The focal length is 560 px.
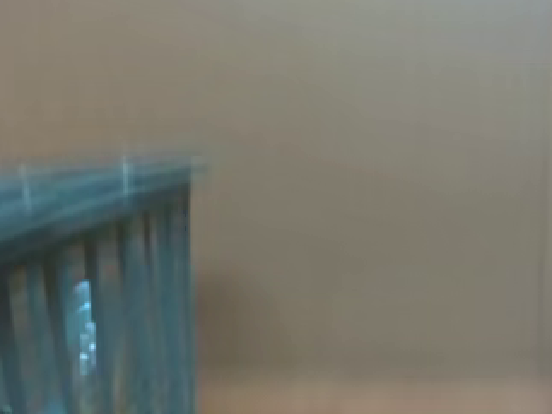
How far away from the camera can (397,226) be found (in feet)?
1.999

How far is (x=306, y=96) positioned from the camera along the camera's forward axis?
0.607 meters

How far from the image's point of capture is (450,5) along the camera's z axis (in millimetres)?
566

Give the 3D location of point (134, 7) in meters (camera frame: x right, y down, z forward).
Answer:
(-0.156, -0.218, 0.630)

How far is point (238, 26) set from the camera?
610 mm

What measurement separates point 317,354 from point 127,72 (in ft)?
1.286

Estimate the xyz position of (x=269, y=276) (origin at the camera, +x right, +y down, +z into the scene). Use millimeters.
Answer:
(-8, 81, 646)

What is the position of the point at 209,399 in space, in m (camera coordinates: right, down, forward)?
(-0.078, 0.226, 0.639)

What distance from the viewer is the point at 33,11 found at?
0.654 metres

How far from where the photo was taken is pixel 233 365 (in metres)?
0.673

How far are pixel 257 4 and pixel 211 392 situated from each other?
1.450 feet

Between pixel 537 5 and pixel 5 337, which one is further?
pixel 537 5

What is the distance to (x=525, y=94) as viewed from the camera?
0.564m

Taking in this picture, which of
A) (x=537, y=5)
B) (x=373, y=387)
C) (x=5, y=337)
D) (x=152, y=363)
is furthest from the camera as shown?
(x=373, y=387)

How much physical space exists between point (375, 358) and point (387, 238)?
144mm

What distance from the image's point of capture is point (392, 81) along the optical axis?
1.928 ft

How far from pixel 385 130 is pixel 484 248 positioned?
16.7cm

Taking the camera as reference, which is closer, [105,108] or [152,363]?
[152,363]

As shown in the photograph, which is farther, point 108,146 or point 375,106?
point 108,146

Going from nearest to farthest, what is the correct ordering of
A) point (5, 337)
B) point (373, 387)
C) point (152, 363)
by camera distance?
point (5, 337)
point (152, 363)
point (373, 387)

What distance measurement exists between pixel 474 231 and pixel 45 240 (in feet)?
1.532

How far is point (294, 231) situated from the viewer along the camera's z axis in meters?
0.633

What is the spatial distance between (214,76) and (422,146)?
0.784 feet
